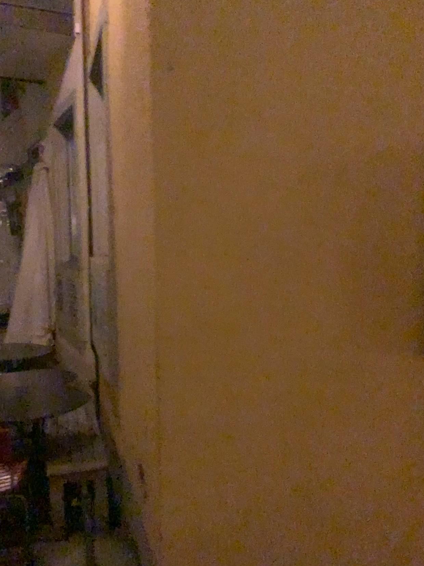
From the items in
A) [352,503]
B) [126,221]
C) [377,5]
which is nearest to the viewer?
[377,5]

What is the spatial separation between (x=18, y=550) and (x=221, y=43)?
2.77m

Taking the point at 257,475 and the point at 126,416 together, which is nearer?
the point at 257,475

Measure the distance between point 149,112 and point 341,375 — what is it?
114 cm

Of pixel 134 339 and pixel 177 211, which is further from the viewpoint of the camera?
pixel 134 339

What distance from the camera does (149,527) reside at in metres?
2.39

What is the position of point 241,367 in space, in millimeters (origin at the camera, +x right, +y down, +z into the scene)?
(107, 303, 1942)

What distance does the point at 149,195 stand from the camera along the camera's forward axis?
1927 millimetres

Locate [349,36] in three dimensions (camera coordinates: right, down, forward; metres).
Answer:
(0.45, -0.80, 1.79)

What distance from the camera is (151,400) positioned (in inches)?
81.1

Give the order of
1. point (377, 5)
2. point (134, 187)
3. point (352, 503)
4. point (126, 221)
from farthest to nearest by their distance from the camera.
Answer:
point (126, 221) > point (134, 187) > point (352, 503) > point (377, 5)

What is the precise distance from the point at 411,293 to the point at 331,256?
297mm

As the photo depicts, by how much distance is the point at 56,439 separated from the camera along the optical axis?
356 cm

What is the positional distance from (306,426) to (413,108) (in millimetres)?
1146

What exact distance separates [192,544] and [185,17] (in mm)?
1881

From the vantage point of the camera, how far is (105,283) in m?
3.28

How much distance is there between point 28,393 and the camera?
363 cm

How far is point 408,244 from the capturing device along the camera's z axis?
72.6 inches

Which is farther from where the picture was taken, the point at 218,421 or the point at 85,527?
the point at 85,527

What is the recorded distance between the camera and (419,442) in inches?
75.3

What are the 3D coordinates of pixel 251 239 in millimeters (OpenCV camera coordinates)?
(139, -152, 1890)

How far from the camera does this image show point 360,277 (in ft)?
6.14

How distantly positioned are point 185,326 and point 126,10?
1.79 metres
